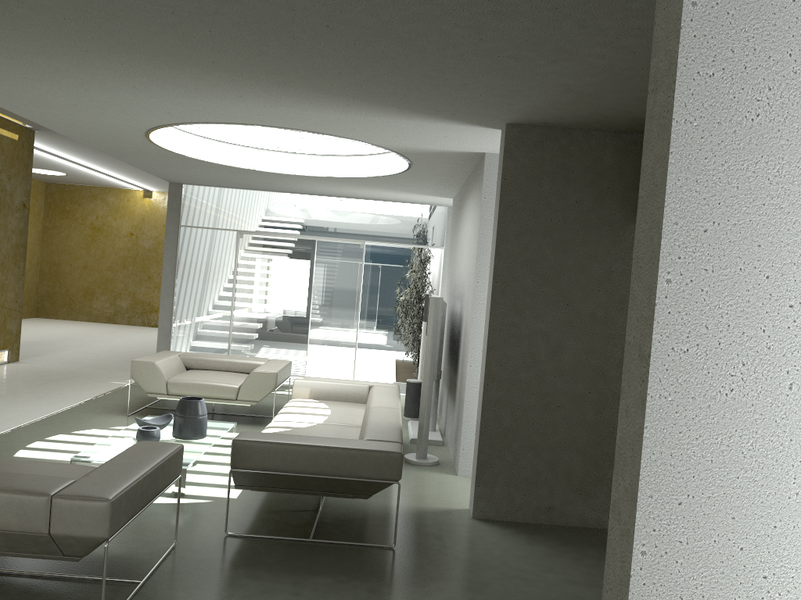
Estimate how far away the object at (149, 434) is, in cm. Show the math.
Edge pixels: (136, 433), (160, 433)
True span ≈ 18.3 cm
Span in pixels = 160 - 136 = 24 px
Focal length ≈ 690 px
Depth = focal length · true span / span in pixels = 690 · 18.3 / 24 = 526.1 cm
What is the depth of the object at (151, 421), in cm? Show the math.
Edge pixels: (135, 422), (173, 418)
True span ≈ 30.6 cm
Span in pixels = √((173 - 135)² + (422 - 418)²) = 38 px
Depth = focal length · true span / span in pixels = 690 · 30.6 / 38 = 555.6 cm
